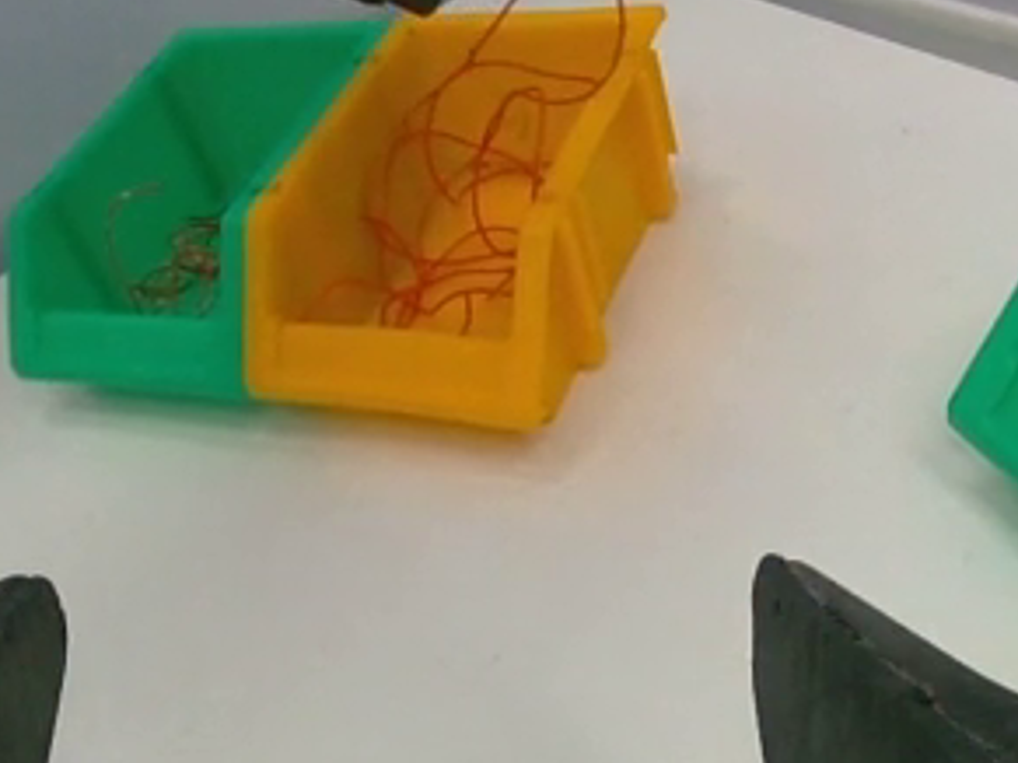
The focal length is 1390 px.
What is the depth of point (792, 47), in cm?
63.5
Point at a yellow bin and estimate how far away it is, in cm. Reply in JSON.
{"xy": [495, 362], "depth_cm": 46.7}
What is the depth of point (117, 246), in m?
0.61
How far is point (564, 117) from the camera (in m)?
0.56
